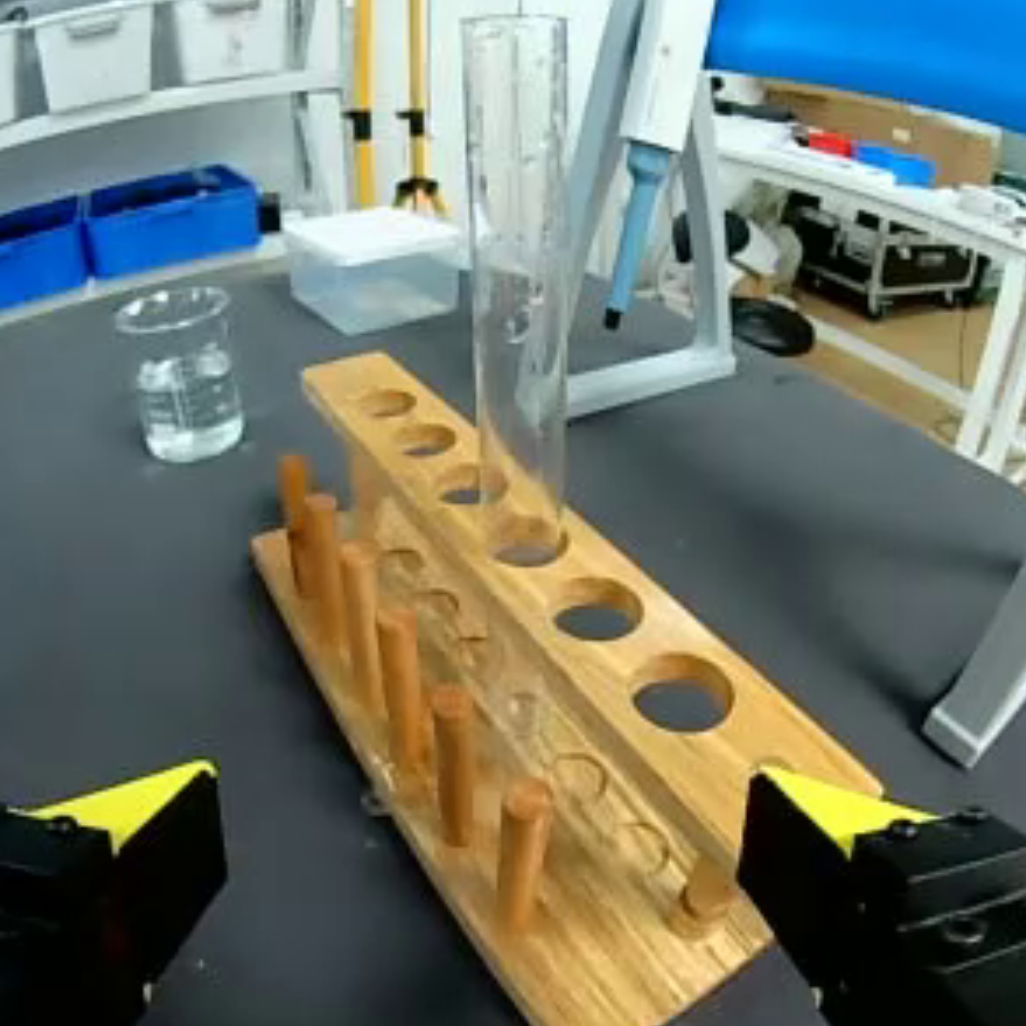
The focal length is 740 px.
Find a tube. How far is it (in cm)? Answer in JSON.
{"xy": [516, 50], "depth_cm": 11.4}
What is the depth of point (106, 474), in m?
0.379
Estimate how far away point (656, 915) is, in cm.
17.0
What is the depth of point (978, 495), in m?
0.355
